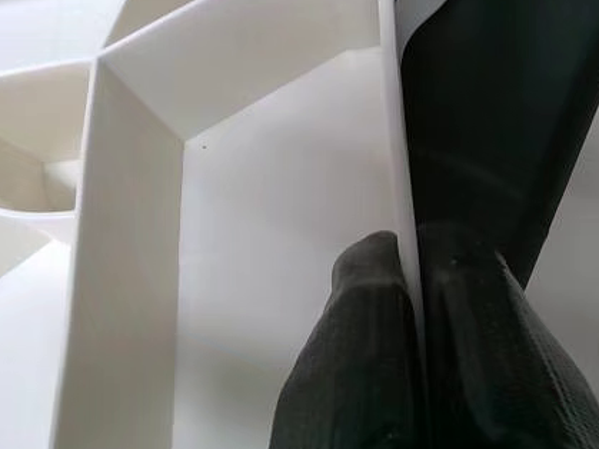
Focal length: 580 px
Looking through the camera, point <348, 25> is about 0.132 meters away.
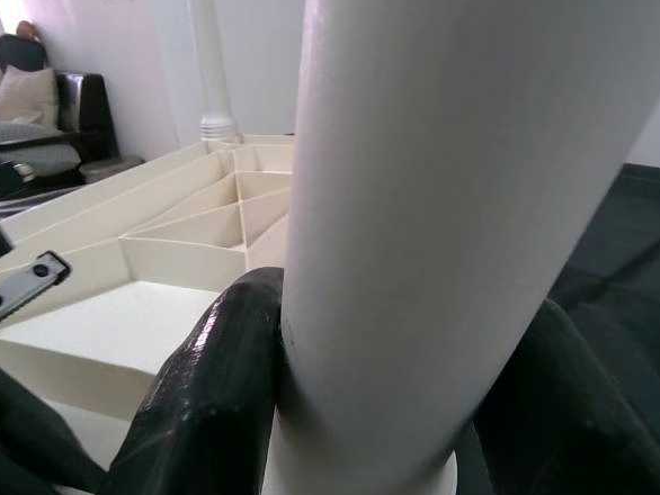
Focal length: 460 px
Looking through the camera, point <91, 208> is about 0.402 meters away.
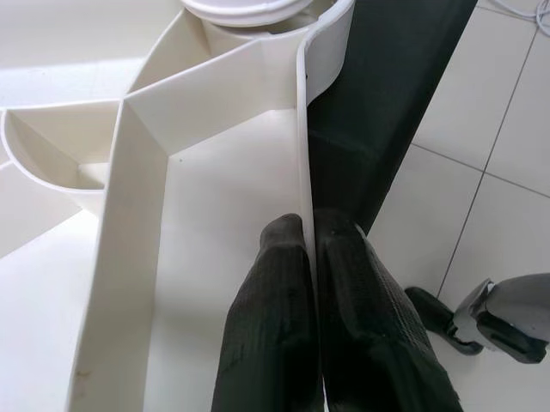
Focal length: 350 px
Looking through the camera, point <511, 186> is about 0.832 meters away.
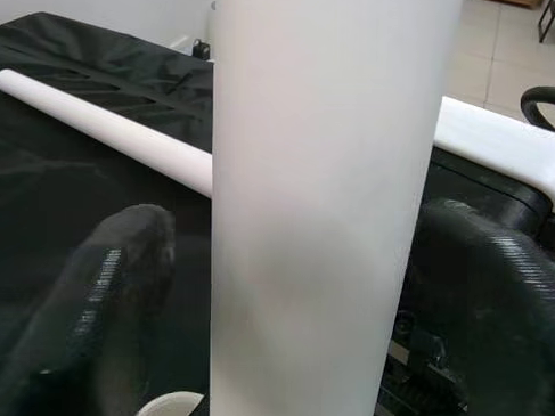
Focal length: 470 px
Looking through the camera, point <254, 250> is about 0.078 meters away.
